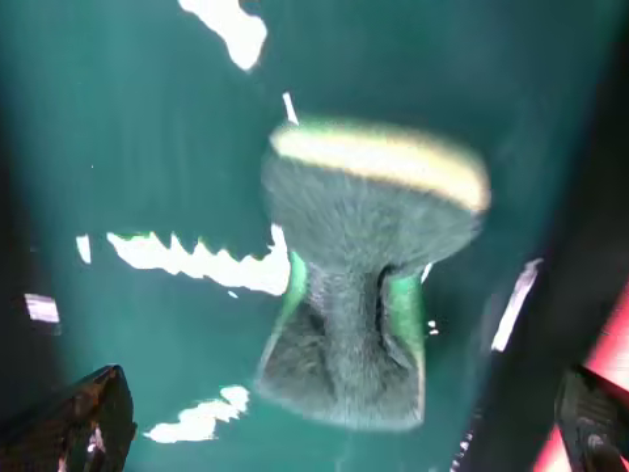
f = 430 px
Tell me the up/down offset of the sponge at (371,249) relative to the end effector's line of sight in the wrist image.
1.0 inches up

What's the camera's distance to the sponge at (371,249)?
4.1 inches

How far does the TCP still need to travel forward to reach the level of the bin at (123,144)?
2.2 inches

